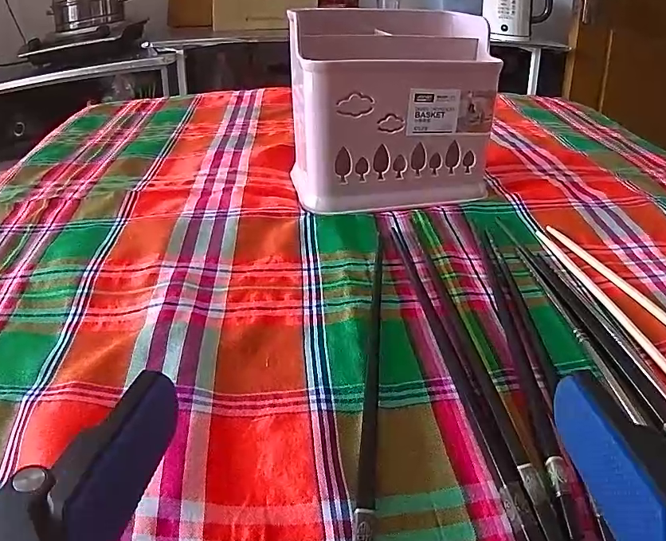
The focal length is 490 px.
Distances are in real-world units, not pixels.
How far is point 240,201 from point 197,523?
0.804 ft

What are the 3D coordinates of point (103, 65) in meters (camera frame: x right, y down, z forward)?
(-0.600, -0.511, 1.079)

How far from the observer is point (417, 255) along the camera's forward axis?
30.1 centimetres

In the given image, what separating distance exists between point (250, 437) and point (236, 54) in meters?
1.482

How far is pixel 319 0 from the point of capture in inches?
55.83

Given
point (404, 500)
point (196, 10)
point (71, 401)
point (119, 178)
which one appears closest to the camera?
point (404, 500)

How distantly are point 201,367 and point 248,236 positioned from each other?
0.390ft

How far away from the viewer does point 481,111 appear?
33.2 centimetres

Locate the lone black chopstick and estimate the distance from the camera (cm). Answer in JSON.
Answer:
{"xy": [370, 397], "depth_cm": 20.6}

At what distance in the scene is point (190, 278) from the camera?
277 mm

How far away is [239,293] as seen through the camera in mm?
269

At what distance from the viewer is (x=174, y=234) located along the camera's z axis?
0.317 m

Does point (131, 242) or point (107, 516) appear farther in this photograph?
point (131, 242)

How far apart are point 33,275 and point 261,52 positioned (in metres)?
1.386

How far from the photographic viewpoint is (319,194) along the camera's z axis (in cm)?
34.7

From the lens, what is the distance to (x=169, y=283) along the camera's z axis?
27.2 cm

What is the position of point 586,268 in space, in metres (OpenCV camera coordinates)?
(0.161, 0.001, 0.283)

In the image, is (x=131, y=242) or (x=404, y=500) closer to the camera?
(x=404, y=500)
